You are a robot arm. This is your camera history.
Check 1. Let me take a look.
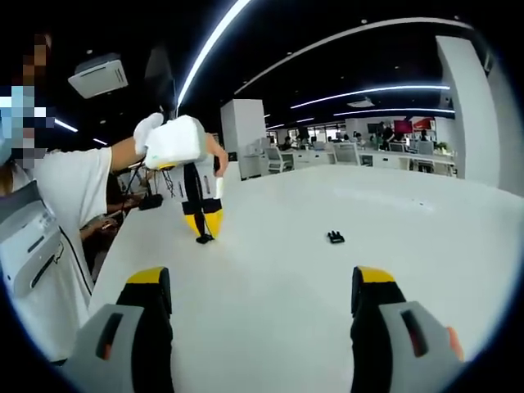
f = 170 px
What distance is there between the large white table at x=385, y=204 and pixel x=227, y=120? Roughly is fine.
roughly 5259 millimeters

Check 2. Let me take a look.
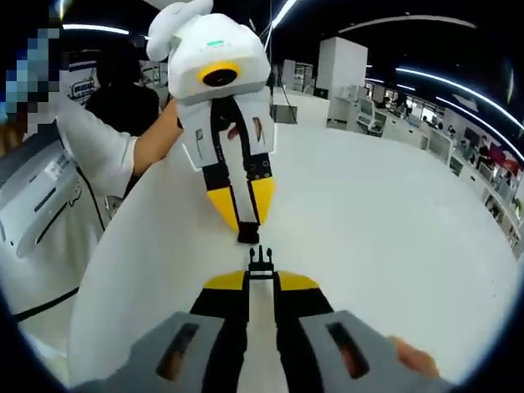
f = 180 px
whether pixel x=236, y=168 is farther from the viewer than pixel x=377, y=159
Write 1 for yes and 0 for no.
0

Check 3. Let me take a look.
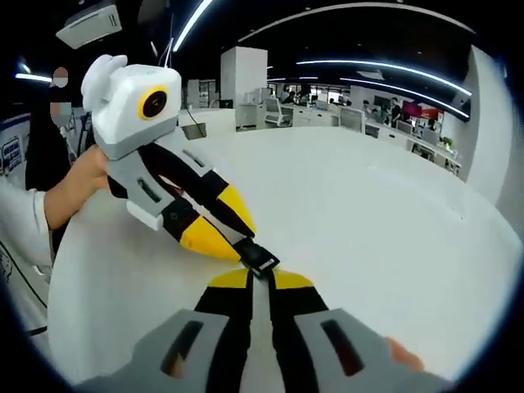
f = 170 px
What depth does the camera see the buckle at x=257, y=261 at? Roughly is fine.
roughly 137 millimeters

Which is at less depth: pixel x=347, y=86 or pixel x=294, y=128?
pixel x=294, y=128

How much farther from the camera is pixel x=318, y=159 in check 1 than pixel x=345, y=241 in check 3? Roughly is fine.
2634 millimeters

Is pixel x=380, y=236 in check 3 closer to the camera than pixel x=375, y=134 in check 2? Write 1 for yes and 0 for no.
1

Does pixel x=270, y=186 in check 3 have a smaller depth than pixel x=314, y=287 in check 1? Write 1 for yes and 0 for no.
0

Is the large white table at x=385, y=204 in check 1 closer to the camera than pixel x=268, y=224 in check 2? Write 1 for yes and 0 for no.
0

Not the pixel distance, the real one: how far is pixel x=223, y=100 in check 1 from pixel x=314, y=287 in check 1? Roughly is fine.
roughly 5540 millimeters

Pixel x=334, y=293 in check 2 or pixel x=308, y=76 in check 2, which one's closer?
pixel x=334, y=293 in check 2

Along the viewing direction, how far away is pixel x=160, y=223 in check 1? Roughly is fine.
roughly 379 millimeters

